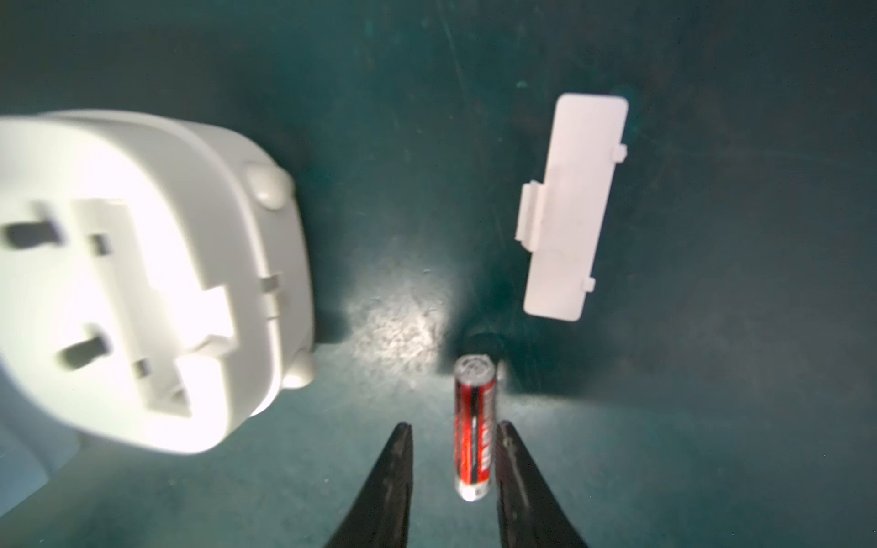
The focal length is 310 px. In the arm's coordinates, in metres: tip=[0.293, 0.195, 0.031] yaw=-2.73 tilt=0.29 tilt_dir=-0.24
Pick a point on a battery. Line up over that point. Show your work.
Battery: pixel (474, 426)
Going straight down, the gripper lands at: (452, 422)
Error right in the image ≈ 0.008 m
Error up in the image ≈ 0.000 m
Image right, in the arm's axes = (cos(yaw), sin(yaw)) = (cos(-2.73), sin(-2.73)) = (-0.916, -0.400)
Image up, in the arm's axes = (-sin(yaw), cos(yaw)) = (0.400, -0.916)
Move = error right × image right + error up × image up = 0.008 × (-0.916, -0.400) + 0.000 × (0.400, -0.916) = (-0.007, -0.003) m
New position = tip + move = (0.293, 0.195) + (-0.007, -0.003) = (0.286, 0.192) m
Distance to move = √((-0.007)² + (-0.003)²) = 0.008 m
Lined up before moving (within 0.02 m)? 0.008 < 0.02, so yes
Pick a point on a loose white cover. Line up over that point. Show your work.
Loose white cover: pixel (569, 213)
Going straight down, the gripper lands at: (452, 422)
Error right in the image ≈ 0.032 m
Error up in the image ≈ 0.063 m
Image right, in the arm's axes = (cos(yaw), sin(yaw)) = (cos(-2.73), sin(-2.73)) = (-0.916, -0.400)
Image up, in the arm's axes = (-sin(yaw), cos(yaw)) = (0.400, -0.916)
Move = error right × image right + error up × image up = 0.032 × (-0.916, -0.400) + 0.063 × (0.400, -0.916) = (-0.004, -0.071) m
New position = tip + move = (0.293, 0.195) + (-0.004, -0.071) = (0.289, 0.124) m
Distance to move = √((-0.004)² + (-0.071)²) = 0.071 m
Lined up before moving (within 0.02 m)? 0.071 ≥ 0.02, so no
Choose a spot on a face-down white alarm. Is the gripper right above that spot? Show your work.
Face-down white alarm: pixel (141, 284)
Going straight down, the gripper lands at: (452, 422)
Error right in the image ≈ -0.076 m
Error up in the image ≈ 0.049 m
Image right, in the arm's axes = (cos(yaw), sin(yaw)) = (cos(-2.73), sin(-2.73)) = (-0.916, -0.400)
Image up, in the arm's axes = (-sin(yaw), cos(yaw)) = (0.400, -0.916)
Move = error right × image right + error up × image up = -0.076 × (-0.916, -0.400) + 0.049 × (0.400, -0.916) = (0.089, -0.014) m
New position = tip + move = (0.293, 0.195) + (0.089, -0.014) = (0.382, 0.181) m
Distance to move = √(0.089² + (-0.014)²) = 0.090 m
Lined up (within 0.02 m)? 0.090 ≥ 0.02, so no
